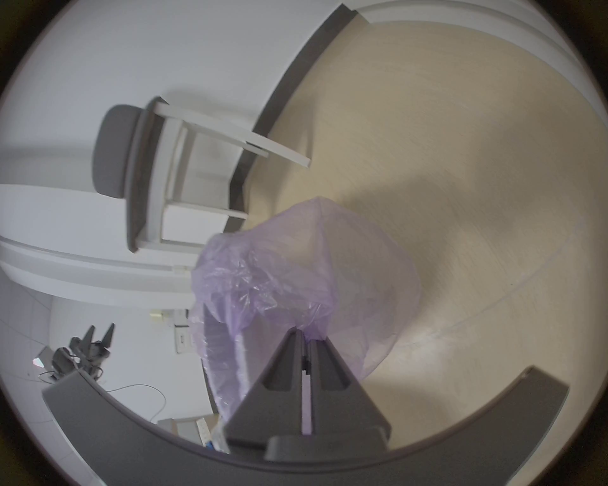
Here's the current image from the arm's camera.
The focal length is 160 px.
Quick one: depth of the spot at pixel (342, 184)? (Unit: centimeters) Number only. 35.2
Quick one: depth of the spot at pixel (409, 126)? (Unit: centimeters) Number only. 23.0
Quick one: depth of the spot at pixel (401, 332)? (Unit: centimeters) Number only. 20.2
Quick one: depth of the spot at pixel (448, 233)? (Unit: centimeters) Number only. 18.4
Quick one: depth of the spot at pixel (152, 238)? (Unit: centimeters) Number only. 32.9
